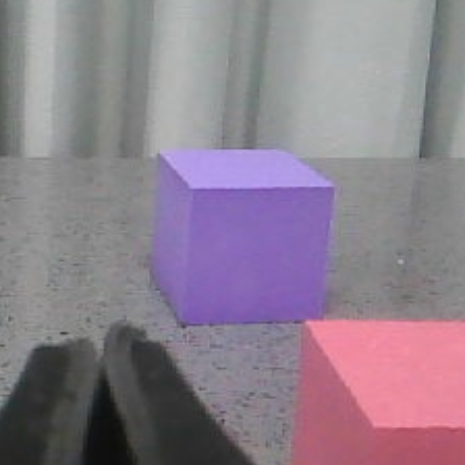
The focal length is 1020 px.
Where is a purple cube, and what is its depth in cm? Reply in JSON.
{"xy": [243, 221], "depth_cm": 41.2}
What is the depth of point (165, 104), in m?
0.679
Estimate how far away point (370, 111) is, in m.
0.698
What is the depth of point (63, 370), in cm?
11.0
